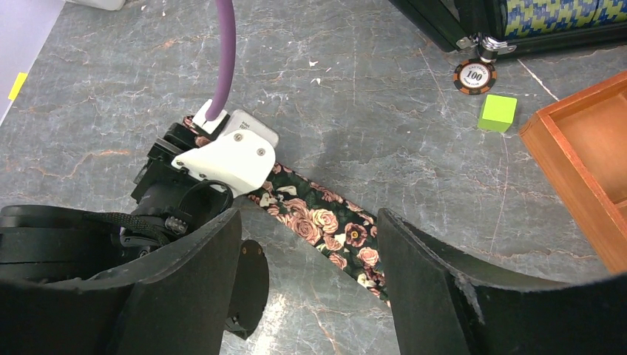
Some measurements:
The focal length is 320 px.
Fingertips to the chip at [475, 73], what's the distance? Answer in inches.
11 inches
left or right to line up w/ the small green cube?
right
Along the approach direction, how far is the small green cube past the fingertips? Answer in inches.
6 inches
